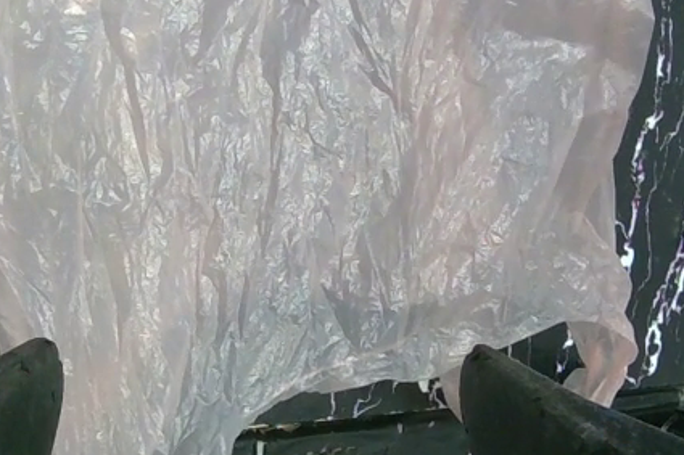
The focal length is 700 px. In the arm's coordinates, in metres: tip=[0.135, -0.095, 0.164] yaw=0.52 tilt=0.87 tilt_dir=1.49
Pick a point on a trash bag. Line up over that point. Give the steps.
Trash bag: pixel (274, 82)
Spot straight below the gripper: (86, 272)
Gap right in the picture ≈ 0.078 m
Gap up in the picture ≈ 0.065 m
Picture right, in the arm's axes = (cos(yaw), sin(yaw)) = (cos(0.52), sin(0.52)) = (0.868, 0.497)
Picture up, in the arm's axes = (-sin(yaw), cos(yaw)) = (-0.497, 0.868)
Move = gap right × picture right + gap up × picture up = 0.078 × (0.868, 0.497) + 0.065 × (-0.497, 0.868) = (0.035, 0.095) m
New position = tip + move = (0.135, -0.095) + (0.035, 0.095) = (0.170, 0.000) m
Distance to move = √(0.035² + 0.095²) = 0.101 m
Lined up before moving (within 0.02 m)? 0.101 ≥ 0.02, so no
